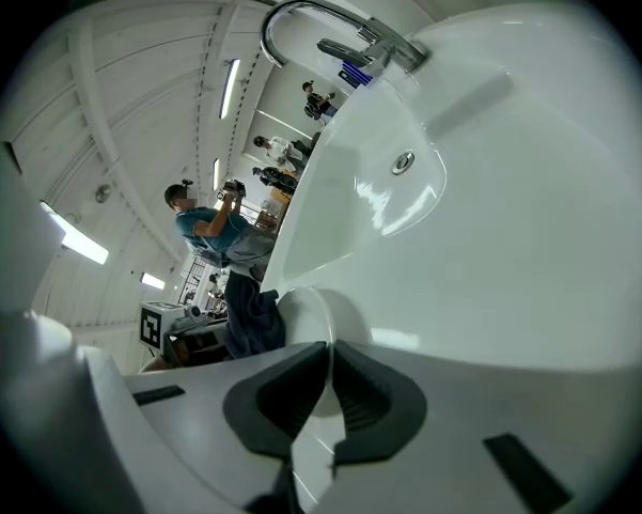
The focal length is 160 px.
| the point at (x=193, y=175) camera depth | 3057 mm |
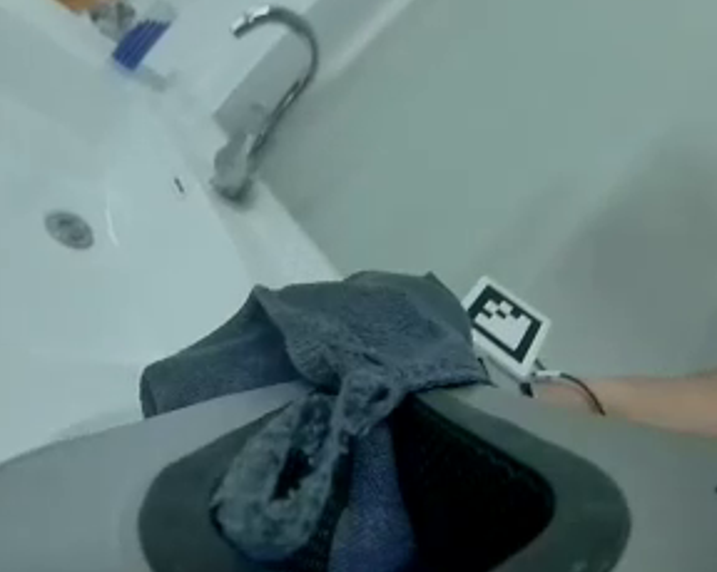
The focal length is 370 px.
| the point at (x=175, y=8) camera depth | 569 mm |
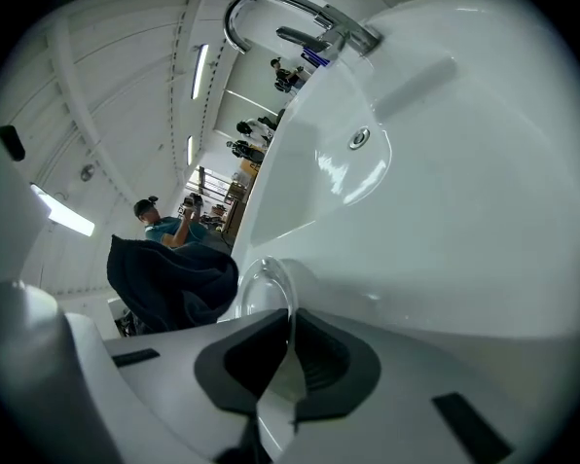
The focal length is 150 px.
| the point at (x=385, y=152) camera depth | 242 mm |
